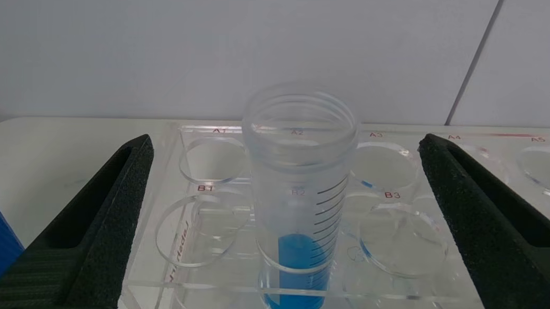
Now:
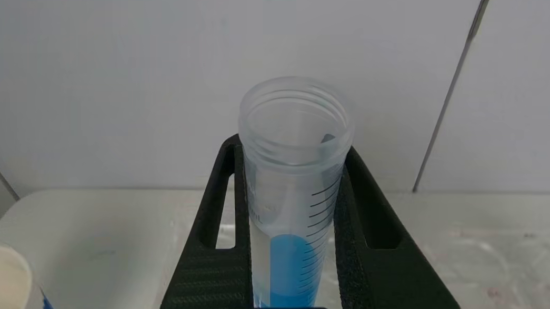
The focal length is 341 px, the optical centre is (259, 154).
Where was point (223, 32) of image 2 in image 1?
out of view
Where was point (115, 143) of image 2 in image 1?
[93, 54]
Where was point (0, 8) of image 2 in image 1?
out of view
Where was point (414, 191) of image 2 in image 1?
[446, 125]
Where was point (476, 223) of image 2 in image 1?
[519, 156]
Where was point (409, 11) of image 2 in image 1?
out of view
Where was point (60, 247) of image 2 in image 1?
[28, 177]
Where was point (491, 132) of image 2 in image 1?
out of view
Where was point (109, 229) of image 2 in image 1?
[87, 159]
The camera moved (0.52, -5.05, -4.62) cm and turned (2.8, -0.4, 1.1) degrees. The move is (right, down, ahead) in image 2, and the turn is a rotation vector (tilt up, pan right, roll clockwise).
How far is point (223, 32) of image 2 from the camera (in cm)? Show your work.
In image 1: out of view, so can't triangulate
Depth by eye ≈ 22.8 cm
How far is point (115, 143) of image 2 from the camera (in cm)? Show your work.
In image 1: (93, 54)
Lens distortion: small
With the camera's turn undone = (93, 54) rotated by (-2.8, 0.4, -1.1) degrees = (96, 75)
Parallax in y = 75 - 143 = -68 px
Pixels from centre = 75 - 154 = -79 px
Depth = (focal length × move down - pixels from centre × move ahead) / parallax = (341 × (-5.05) - (-79) × (-4.62)) / (-68) = (-1722.05 - 364.98) / (-68) = -2087.03 / (-68) = 30.7 cm
